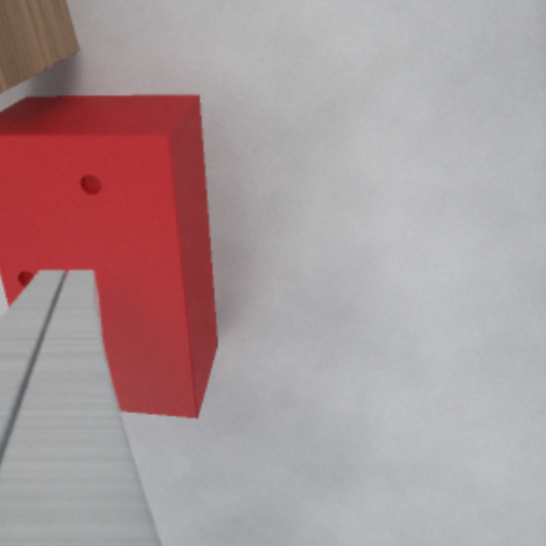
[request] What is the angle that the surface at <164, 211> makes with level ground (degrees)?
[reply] 0
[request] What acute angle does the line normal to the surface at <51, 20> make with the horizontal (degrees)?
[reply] 0
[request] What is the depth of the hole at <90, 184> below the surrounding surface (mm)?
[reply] 3
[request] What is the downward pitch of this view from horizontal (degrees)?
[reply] 57
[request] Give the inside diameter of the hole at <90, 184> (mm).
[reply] 6
